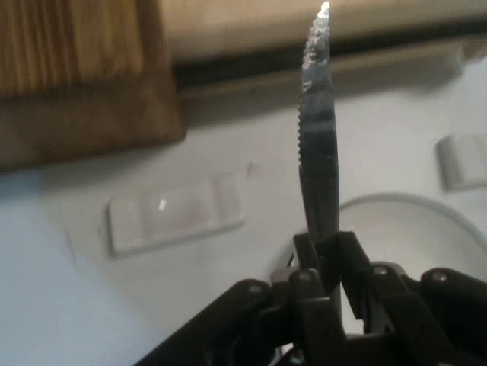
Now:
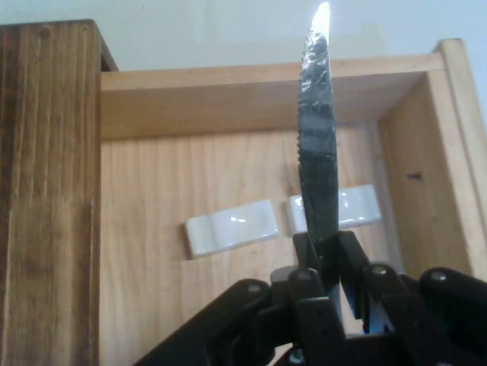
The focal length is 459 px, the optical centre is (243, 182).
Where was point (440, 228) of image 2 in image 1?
out of view
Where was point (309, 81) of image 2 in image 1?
moved
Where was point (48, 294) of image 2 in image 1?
out of view
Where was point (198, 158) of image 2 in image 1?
out of view
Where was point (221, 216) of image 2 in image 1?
out of view
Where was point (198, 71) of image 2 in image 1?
out of view
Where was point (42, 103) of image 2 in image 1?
out of view
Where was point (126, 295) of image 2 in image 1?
out of view
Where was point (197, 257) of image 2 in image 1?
out of view
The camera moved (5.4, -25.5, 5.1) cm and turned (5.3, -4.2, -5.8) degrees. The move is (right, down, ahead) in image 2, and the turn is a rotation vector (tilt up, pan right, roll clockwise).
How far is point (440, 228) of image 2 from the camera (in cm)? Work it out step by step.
Same point in image 1: out of view, so can't triangulate
Depth by eye ≈ 34.3 cm
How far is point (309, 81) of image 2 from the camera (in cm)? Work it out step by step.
Same point in image 1: it moved, so can't triangulate
Depth by eye ≈ 16.8 cm
